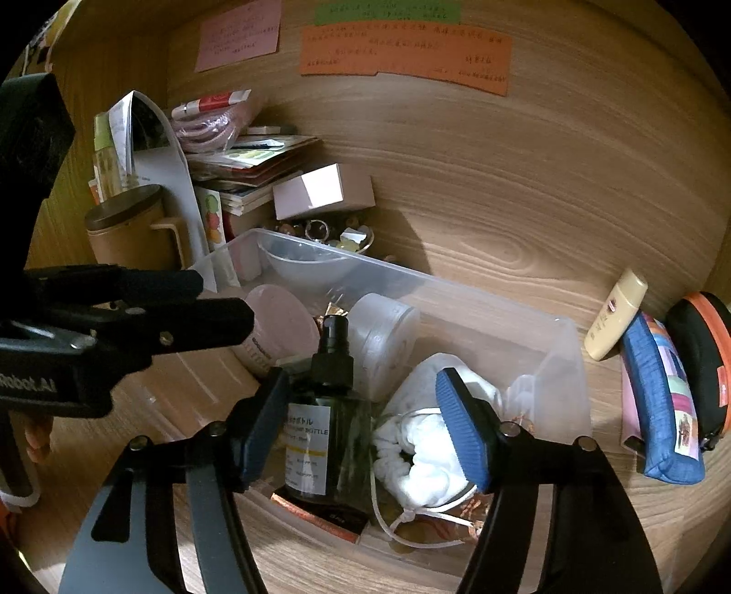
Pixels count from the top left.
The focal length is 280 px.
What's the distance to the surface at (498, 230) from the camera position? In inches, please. About 9.7 in.
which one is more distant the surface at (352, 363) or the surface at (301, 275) The surface at (301, 275).
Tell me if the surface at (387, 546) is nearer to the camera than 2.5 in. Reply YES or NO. NO.
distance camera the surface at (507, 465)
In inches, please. About 2.5 in.
